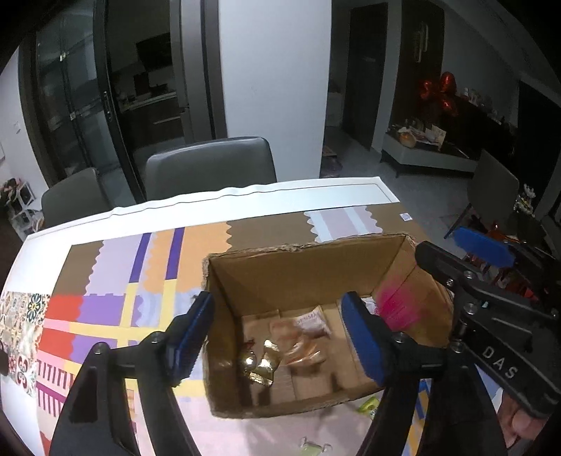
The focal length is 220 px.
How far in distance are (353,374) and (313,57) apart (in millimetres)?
1325

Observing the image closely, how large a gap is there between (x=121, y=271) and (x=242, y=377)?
0.325 m

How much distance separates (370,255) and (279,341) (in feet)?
0.508

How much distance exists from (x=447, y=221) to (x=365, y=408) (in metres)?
2.067

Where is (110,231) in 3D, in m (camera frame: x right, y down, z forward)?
(-0.444, -0.020, 0.447)

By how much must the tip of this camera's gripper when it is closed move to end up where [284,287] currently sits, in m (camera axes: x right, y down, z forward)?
(0.008, 0.024, 0.126)

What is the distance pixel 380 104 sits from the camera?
1973mm

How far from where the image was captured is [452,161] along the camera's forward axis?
1873 mm

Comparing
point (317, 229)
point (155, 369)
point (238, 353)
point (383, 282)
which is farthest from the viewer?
point (317, 229)

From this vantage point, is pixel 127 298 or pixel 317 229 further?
pixel 317 229

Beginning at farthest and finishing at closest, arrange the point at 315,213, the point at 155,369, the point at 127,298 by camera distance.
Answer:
the point at 315,213
the point at 127,298
the point at 155,369

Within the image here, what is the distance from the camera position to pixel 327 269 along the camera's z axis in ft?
0.802

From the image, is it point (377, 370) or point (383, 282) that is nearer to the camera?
point (377, 370)

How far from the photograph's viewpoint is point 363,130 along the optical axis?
2511 mm

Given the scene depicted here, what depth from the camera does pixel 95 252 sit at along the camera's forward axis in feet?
1.296

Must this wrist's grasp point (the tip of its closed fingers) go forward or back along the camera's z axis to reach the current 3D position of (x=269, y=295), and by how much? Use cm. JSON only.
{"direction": "forward", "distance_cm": 13.7}

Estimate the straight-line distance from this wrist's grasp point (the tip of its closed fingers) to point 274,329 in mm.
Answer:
158

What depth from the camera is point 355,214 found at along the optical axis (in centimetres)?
47.7

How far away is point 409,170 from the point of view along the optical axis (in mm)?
2082

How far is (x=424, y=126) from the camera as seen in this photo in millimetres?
1827

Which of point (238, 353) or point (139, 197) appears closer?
point (238, 353)

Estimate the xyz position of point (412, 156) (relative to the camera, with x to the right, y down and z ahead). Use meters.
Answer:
(1.400, -0.847, 1.805)

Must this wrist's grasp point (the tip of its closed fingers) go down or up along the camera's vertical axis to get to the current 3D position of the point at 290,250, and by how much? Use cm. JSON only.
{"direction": "up", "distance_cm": 2.3}

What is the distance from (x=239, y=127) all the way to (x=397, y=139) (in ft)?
5.517

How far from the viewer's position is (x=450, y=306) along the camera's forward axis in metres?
0.157

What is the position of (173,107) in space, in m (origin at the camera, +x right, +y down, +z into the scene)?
(-1.470, -1.847, 2.380)

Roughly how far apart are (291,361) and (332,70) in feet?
11.996
